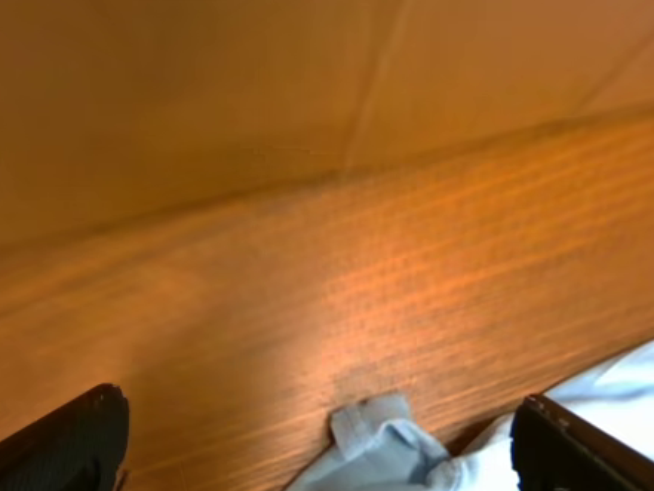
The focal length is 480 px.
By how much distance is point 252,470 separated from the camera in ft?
0.718

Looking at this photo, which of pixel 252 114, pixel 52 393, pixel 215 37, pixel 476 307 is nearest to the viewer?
pixel 215 37

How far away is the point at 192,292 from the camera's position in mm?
243

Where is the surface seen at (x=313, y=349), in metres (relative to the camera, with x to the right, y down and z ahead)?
(-0.007, 0.051, 0.239)

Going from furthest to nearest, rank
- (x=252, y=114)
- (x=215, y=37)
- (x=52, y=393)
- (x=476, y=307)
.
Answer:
(x=476, y=307) > (x=52, y=393) > (x=252, y=114) > (x=215, y=37)

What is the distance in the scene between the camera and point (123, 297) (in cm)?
23.9

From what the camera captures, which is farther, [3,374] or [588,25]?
[3,374]

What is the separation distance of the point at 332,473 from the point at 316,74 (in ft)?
0.567

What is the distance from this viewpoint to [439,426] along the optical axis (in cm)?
23.3

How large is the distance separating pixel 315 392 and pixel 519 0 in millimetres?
184

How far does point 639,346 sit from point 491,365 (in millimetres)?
84

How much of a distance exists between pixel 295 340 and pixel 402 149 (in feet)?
0.378

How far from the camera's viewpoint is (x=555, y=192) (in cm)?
28.1

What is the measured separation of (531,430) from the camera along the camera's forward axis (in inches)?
3.48

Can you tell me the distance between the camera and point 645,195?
28.7 cm

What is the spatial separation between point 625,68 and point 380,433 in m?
0.216

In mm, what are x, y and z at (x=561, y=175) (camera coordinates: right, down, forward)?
(139, -41, 285)

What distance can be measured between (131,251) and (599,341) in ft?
0.818

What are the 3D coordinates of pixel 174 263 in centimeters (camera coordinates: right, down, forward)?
(-7.9, 0.9, 24.7)

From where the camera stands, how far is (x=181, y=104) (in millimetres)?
166

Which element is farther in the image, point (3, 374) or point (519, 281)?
point (519, 281)

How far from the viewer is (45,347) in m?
0.228
